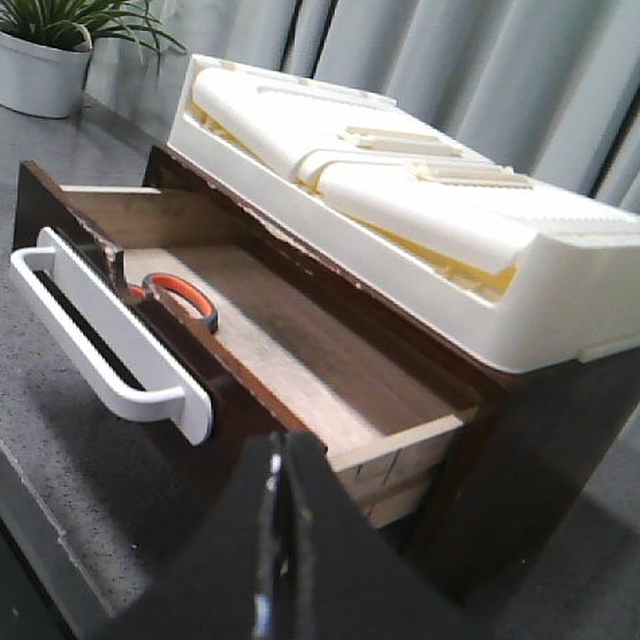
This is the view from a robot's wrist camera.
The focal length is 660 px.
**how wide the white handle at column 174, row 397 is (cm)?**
3.8 cm

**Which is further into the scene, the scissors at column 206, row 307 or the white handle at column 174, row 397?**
the scissors

